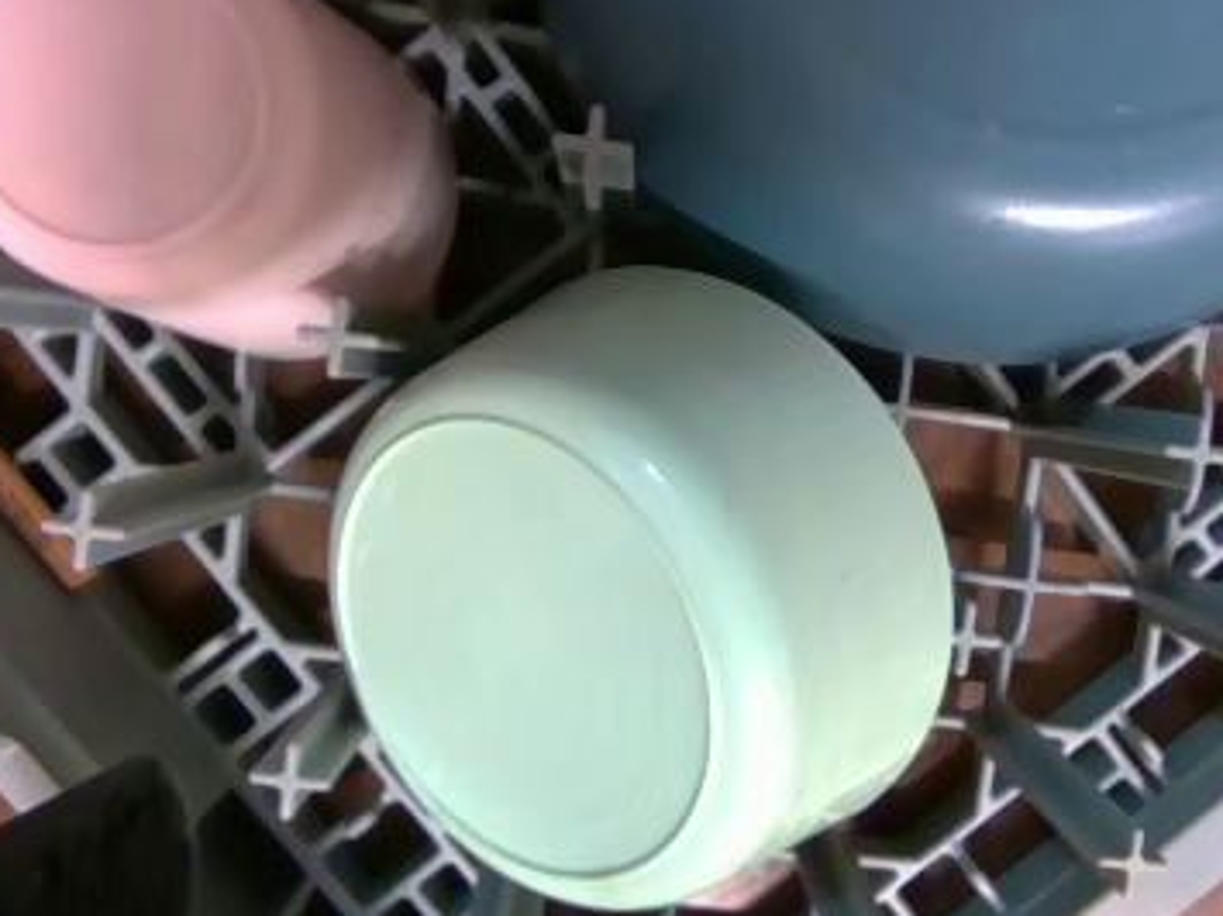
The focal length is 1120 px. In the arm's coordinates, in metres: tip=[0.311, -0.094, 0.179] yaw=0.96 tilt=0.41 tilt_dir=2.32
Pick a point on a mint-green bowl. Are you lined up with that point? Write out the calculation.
Mint-green bowl: pixel (645, 618)
Where the gripper would land: (678, 657)
Offset right in the image ~ -0.005 m
Offset up in the image ~ 0.005 m
Image right, in the arm's axes = (cos(yaw), sin(yaw)) = (cos(0.96), sin(0.96)) = (0.574, 0.819)
Image up, in the arm's axes = (-sin(yaw), cos(yaw)) = (-0.819, 0.574)
Move = offset right * image right + offset up * image up = -0.005 * (0.574, 0.819) + 0.005 * (-0.819, 0.574) = (-0.007, -0.001) m
New position = tip + move = (0.311, -0.094) + (-0.007, -0.001) = (0.304, -0.095) m
Distance to move = sqrt((-0.007)**2 + (-0.001)**2) = 0.007 m
Lined up (within 0.02 m)? 0.007 < 0.02, so yes
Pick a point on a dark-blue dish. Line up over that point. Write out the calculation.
Dark-blue dish: pixel (1038, 32)
Where the gripper would land: (678, 657)
Offset right in the image ~ 0.060 m
Offset up in the image ~ 0.099 m
Image right, in the arm's axes = (cos(yaw), sin(yaw)) = (cos(0.96), sin(0.96)) = (0.574, 0.819)
Image up, in the arm's axes = (-sin(yaw), cos(yaw)) = (-0.819, 0.574)
Move = offset right * image right + offset up * image up = 0.060 * (0.574, 0.819) + 0.099 * (-0.819, 0.574) = (-0.047, 0.106) m
New position = tip + move = (0.311, -0.094) + (-0.047, 0.106) = (0.264, 0.012) m
Distance to move = sqrt((-0.047)**2 + 0.106**2) = 0.116 m
Lined up before the move (within 0.02 m)? 0.116 >= 0.02, so no
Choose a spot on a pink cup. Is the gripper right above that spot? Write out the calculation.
Pink cup: pixel (180, 118)
Where the gripper would land: (678, 657)
Offset right in the image ~ -0.073 m
Offset up in the image ~ 0.080 m
Image right, in the arm's axes = (cos(yaw), sin(yaw)) = (cos(0.96), sin(0.96)) = (0.574, 0.819)
Image up, in the arm's axes = (-sin(yaw), cos(yaw)) = (-0.819, 0.574)
Move = offset right * image right + offset up * image up = -0.073 * (0.574, 0.819) + 0.080 * (-0.819, 0.574) = (-0.107, -0.014) m
New position = tip + move = (0.311, -0.094) + (-0.107, -0.014) = (0.204, -0.108) m
Distance to move = sqrt((-0.107)**2 + (-0.014)**2) = 0.108 m
Lined up (within 0.02 m)? 0.108 >= 0.02, so no
